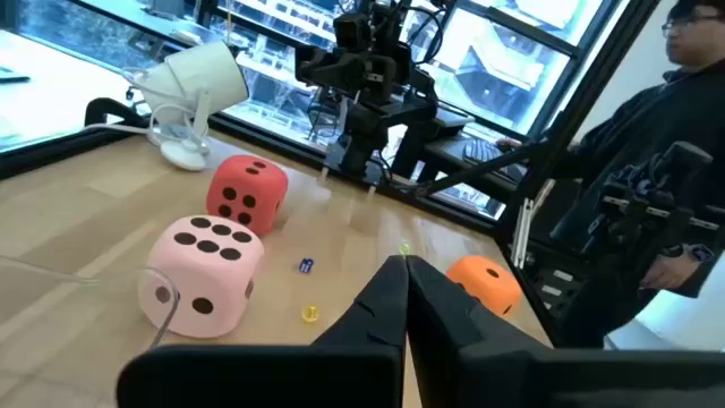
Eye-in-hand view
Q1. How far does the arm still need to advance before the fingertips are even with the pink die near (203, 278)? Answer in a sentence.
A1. Moving straight along its axis, the tool tip reaches the level of the pink die near (203, 278) after 15.8 centimeters.

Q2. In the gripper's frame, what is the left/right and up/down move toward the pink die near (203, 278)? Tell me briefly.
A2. You'd move 14.1 centimeters to the left and 9.6 centimeters down.

